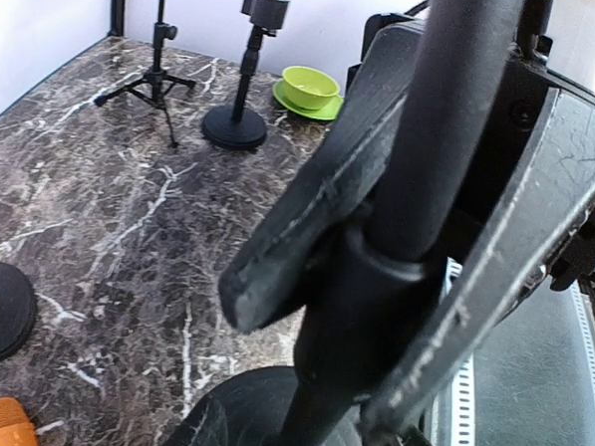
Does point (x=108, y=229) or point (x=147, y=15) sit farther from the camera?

point (x=147, y=15)

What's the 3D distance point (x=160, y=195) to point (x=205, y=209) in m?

0.064

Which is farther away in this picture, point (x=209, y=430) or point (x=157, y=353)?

point (x=157, y=353)

